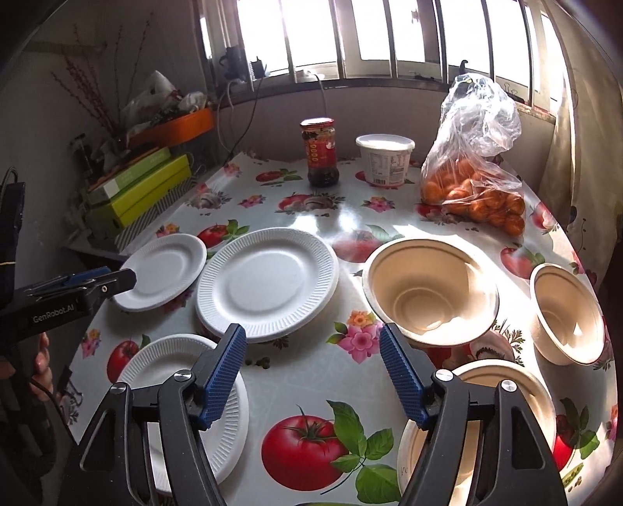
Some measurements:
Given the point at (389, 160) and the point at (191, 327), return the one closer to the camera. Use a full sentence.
From the camera's viewpoint, the closer of the point at (389, 160) and the point at (191, 327) is the point at (191, 327).
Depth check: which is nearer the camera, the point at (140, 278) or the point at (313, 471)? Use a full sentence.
Measured from the camera, the closer of the point at (140, 278) and the point at (313, 471) is the point at (313, 471).
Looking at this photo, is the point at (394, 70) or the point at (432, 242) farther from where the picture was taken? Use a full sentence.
As for the point at (394, 70) and the point at (432, 242), the farther away is the point at (394, 70).
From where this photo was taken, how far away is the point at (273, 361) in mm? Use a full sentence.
From the viewpoint of this photo, the point at (273, 361) is 211 millimeters away.
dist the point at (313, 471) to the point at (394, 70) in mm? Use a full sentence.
As the crow flies, the point at (313, 471) to the point at (394, 70) is 762 millimeters.
